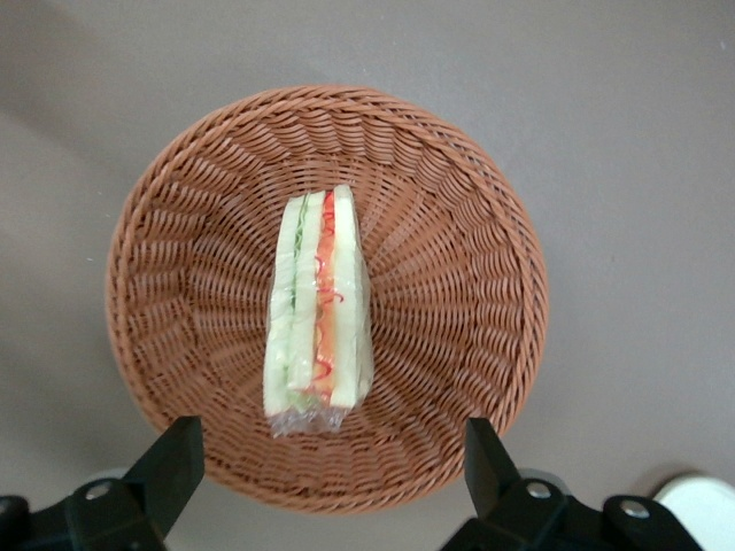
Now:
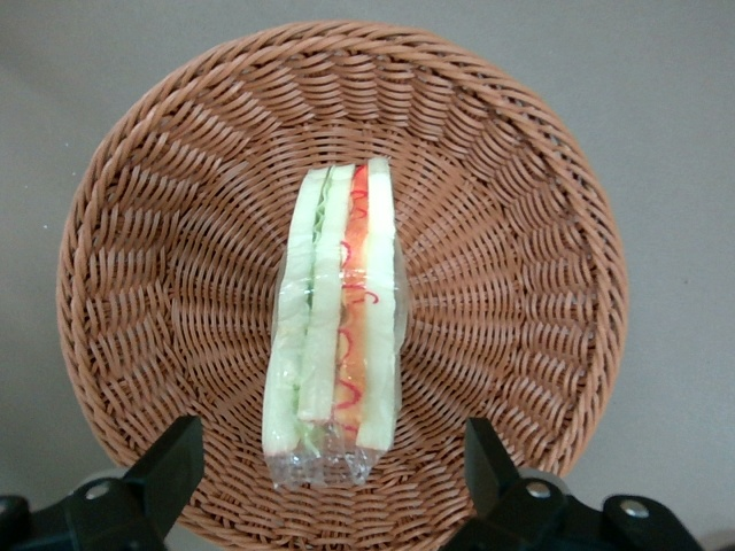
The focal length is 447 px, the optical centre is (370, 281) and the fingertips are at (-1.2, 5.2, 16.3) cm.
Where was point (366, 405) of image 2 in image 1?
[336, 376]
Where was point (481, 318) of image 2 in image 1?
[440, 304]
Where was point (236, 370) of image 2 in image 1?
[248, 361]
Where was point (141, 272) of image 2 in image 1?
[168, 290]
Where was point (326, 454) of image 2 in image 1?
[308, 412]
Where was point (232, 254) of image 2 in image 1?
[237, 269]
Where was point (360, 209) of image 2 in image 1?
[329, 228]
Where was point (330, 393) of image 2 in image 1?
[309, 369]
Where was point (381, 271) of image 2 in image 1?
[345, 277]
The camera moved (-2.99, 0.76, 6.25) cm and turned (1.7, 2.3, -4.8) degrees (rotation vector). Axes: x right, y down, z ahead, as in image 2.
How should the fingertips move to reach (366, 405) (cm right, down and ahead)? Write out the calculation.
Match in image 1: (336, 376)
Lens distortion: small
Without the rotation = (336, 376) rotated by (-1.7, -2.3, 4.8) degrees = (309, 386)
Shift in x = 309 - 366 = -57 px
Pixels from centre = 309 - 370 = -61 px
Depth = (focal length × move right - pixels from centre × move ahead) / shift = (447 × (-2.99) - (-61) × 6.25) / (-57) = (-1336.53 - (-381.25)) / (-57) = -955.28 / (-57) = 16.8 cm
Right of the camera = (x - centre x) × depth / focal length = (366 - 370) × 16.8 / 447 = -0.2 cm
Down from the camera = (y - centre y) × depth / focal length = (405 - 281) × 16.8 / 447 = 4.7 cm
Offset = (right, down, depth) - fingertips = (-0.2, 4.7, 16.8) - (-1.2, 5.2, 16.3) = (1.0, -0.5, 0.5) cm
If I closed now, would that point be between the fingertips? maybe
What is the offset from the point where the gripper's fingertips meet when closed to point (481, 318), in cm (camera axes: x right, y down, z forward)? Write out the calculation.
Match in image 1: (440, 304)
Lens distortion: small
Without the rotation = (440, 304) rotated by (-1.7, -2.3, 4.8) degrees = (419, 322)
Shift in x = 419 - 481 = -62 px
Pixels from centre = 419 - 370 = 49 px
Depth = (focal length × move right - pixels from centre × move ahead) / shift = (447 × (-2.99) - 49 × 6.25) / (-62) = (-1336.53 - 306.25) / (-62) = -1642.78 / (-62) = 26.5 cm
Right of the camera = (x - centre x) × depth / focal length = (481 - 370) × 26.5 / 447 = 6.6 cm
Down from the camera = (y - centre y) × depth / focal length = (318 - 281) × 26.5 / 447 = 2.2 cm
Offset = (right, down, depth) - fingertips = (6.6, 2.2, 26.5) - (-1.2, 5.2, 16.3) = (7.8, -3.0, 10.2) cm
If I closed now, would that point be between the fingertips? no
